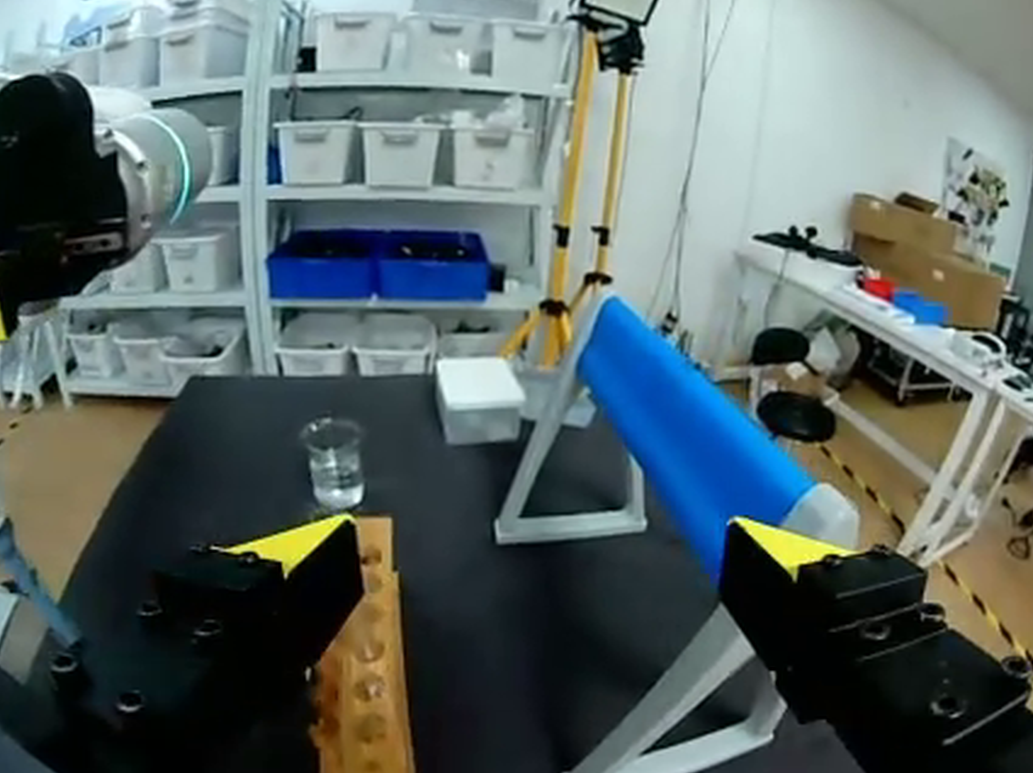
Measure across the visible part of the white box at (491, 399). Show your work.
Actual size ≈ 11.7 cm
Edge pixels: (436, 399), (526, 399)
Size in the image = 526 − 436 = 90 px
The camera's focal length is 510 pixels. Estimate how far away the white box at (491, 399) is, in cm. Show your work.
Depth = focal length × actual size ÷ size in the image = 510 × 11.7 ÷ 90 = 66.3 cm
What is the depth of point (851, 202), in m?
2.787
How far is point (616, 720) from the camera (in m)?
0.316
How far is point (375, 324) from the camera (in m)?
2.213
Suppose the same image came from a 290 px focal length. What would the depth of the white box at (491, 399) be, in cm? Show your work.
Depth = focal length × actual size ÷ size in the image = 290 × 11.7 ÷ 90 = 37.7 cm
